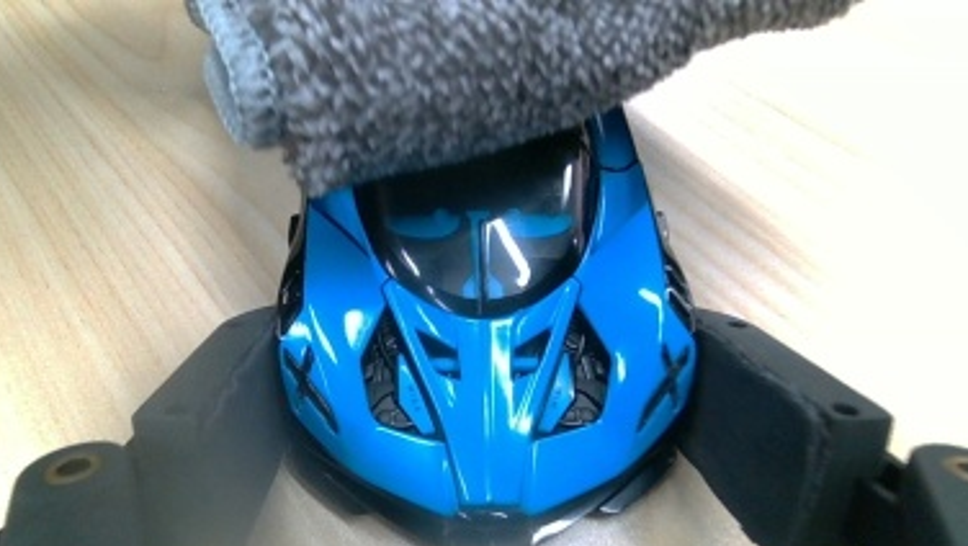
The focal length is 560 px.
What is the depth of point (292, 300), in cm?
8.1
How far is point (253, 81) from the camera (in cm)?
6.6
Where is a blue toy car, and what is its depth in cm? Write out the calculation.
Location: (487, 343)
Endpoints: (293, 408), (688, 293)
Apparent span = √((688 - 293)² + (408 - 293)²) = 411 px
Physical span ≈ 5.9 cm
Depth = focal length · physical span / apparent span = 560 · 5.9 / 411 = 8.0 cm
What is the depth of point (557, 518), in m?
0.073
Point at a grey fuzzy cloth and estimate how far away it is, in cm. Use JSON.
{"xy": [390, 86], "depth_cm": 7.0}
